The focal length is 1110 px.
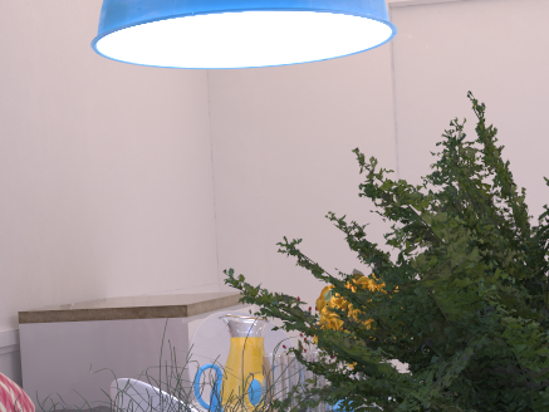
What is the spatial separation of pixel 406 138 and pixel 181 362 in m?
3.35

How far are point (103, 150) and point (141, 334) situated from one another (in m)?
1.45

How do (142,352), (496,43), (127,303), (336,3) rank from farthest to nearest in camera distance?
1. (496,43)
2. (127,303)
3. (142,352)
4. (336,3)

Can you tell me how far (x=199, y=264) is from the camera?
6.66m

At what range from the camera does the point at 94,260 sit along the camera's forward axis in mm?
5023

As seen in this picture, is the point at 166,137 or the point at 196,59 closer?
the point at 196,59

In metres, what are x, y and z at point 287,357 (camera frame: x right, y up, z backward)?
(0.03, -0.31, -2.25)

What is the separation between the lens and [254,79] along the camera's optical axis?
23.1ft

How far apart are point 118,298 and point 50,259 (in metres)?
0.48

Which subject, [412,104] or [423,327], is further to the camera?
[412,104]

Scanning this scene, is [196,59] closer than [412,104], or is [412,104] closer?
[196,59]

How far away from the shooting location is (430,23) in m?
6.96

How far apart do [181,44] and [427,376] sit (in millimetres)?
1739

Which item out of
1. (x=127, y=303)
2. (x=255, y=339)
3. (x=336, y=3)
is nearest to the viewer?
(x=336, y=3)

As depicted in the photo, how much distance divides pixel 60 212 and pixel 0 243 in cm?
59

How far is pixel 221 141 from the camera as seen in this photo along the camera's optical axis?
7.08 m

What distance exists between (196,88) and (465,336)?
244 inches

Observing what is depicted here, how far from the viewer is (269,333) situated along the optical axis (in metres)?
3.46

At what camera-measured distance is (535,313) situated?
0.71 meters

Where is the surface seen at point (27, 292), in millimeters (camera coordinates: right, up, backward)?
(-959, -334, -4308)

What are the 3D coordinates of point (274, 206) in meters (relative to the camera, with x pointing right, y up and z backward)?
(0.00, -0.01, -7.00)

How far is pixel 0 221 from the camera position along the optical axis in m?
4.14

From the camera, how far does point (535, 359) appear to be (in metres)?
0.70
